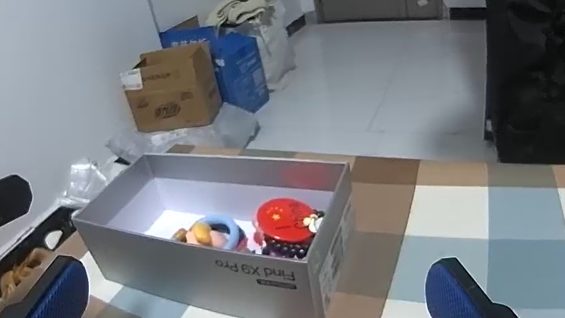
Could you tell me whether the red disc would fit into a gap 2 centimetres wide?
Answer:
no
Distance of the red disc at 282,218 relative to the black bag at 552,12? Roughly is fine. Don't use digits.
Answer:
thirty-six centimetres
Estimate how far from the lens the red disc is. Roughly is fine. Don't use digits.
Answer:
twenty-seven centimetres
